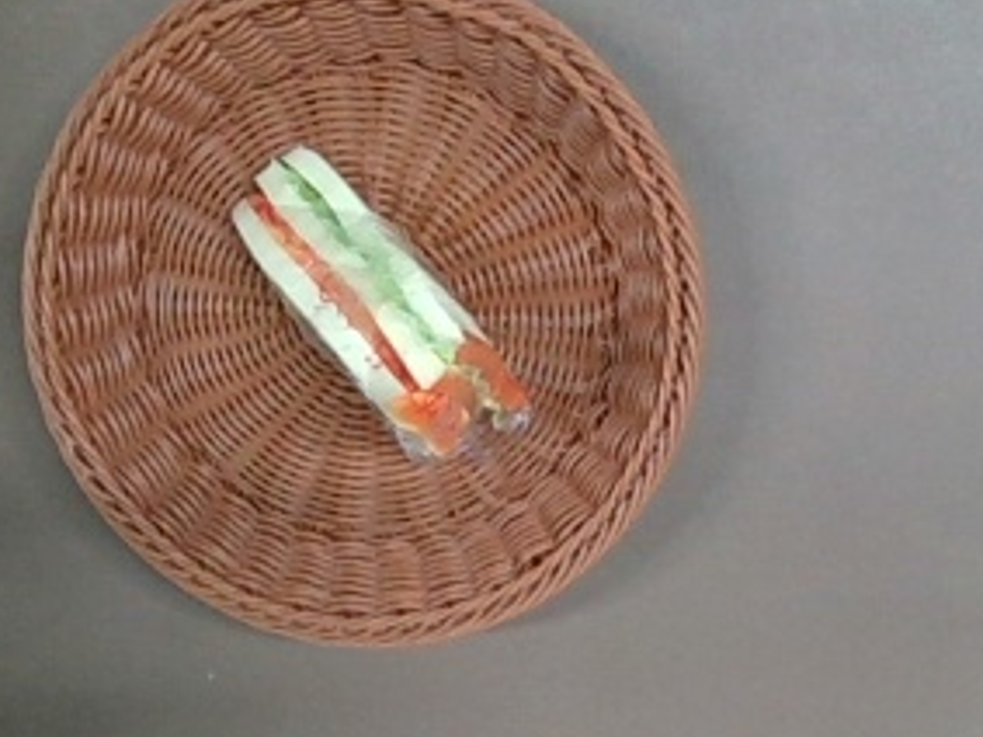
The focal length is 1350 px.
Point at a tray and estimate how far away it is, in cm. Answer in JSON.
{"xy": [206, 429], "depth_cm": 62.9}
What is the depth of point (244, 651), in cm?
66.7
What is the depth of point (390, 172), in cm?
60.7
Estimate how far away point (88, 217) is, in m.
0.584
